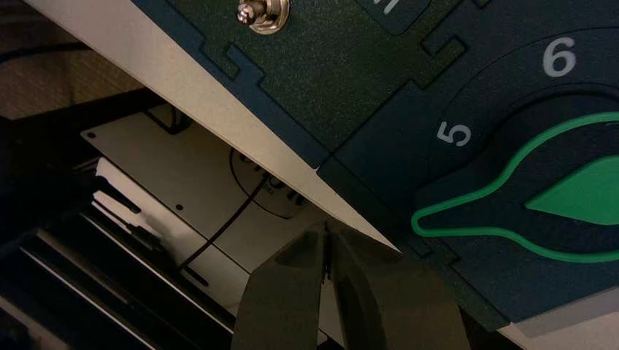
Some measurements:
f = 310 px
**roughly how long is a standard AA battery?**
A standard AA battery is about 50 mm long.

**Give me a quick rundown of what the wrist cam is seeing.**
A dark panel with interlocking puzzle-style edges fills the upper right, carrying a metal fitting and part of a numbered dial outlined in green. The gripper's dark jaws come in from the bottom. Behind them, on the left, is a dim area with a pale plate, a dark cable and some dark bars.

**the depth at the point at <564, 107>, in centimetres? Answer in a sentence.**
From the lens, the point at <564, 107> is about 8.0 centimetres away.

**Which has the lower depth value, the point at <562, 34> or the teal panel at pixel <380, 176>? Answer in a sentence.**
In the comparison between the point at <562, 34> and the teal panel at pixel <380, 176>, the closer to the camera is the point at <562, 34>.

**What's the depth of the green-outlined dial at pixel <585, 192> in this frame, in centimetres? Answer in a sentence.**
From where the picture was taken, the green-outlined dial at pixel <585, 192> is about 7.8 centimetres away.

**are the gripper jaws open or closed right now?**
Nearly closed

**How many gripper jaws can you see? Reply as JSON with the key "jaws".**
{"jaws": 2}

